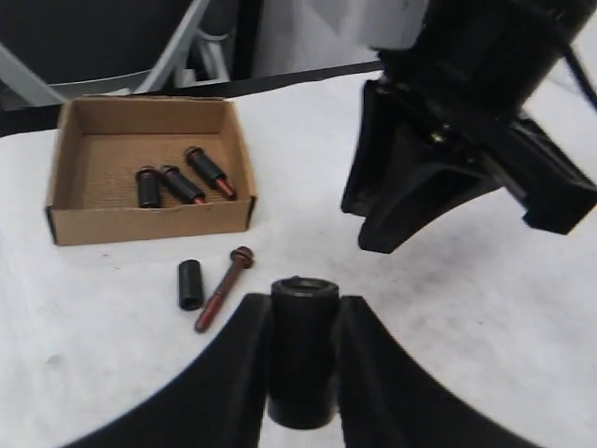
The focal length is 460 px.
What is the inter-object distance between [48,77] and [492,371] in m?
0.718

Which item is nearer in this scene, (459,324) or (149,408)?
(149,408)

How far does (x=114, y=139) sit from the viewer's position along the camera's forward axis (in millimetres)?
467

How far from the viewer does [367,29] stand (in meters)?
0.155

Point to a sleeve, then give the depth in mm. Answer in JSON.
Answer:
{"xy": [303, 374], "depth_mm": 107}

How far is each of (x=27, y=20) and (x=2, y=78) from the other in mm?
88

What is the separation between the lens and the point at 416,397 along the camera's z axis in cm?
7.3

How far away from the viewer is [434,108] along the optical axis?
20.1 cm

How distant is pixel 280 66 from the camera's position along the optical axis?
1.520m

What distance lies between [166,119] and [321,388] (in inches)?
16.36

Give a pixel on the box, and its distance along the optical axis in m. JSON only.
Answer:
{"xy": [150, 225], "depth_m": 0.357}

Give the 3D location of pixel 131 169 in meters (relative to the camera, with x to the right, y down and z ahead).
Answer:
(-0.159, -0.033, 0.437)

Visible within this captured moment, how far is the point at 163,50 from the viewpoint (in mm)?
781

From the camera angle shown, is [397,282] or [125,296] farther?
[397,282]

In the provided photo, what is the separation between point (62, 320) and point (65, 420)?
0.228 feet

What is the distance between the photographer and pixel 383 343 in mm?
91

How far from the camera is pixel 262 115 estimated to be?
21.73 inches

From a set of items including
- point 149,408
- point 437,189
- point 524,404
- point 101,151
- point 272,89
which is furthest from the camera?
point 272,89

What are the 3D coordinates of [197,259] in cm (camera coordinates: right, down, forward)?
(-8.2, 4.4, 36.9)
